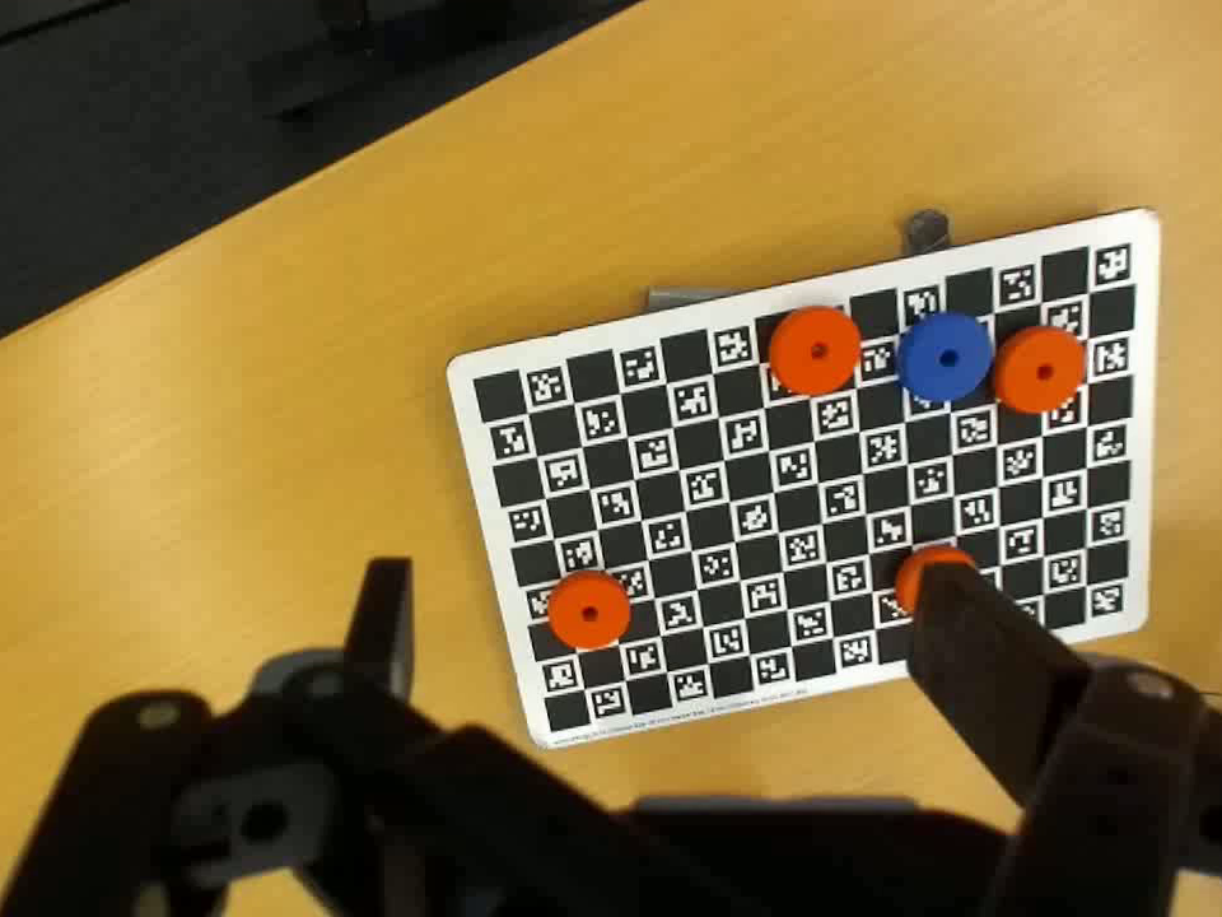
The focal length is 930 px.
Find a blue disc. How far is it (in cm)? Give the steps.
Position in the image: (926, 362)
Edges: (898, 357), (992, 357)
Size in the image = 992 - 898 = 94 px
Physical size ≈ 3.8 cm
Distance = focal length · physical size / size in the image = 930 · 3.8 / 94 = 37.6 cm
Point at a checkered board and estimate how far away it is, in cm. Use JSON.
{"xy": [780, 511], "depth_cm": 41.6}
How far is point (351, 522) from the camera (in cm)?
42.8
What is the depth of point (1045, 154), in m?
0.39
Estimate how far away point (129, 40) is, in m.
1.25
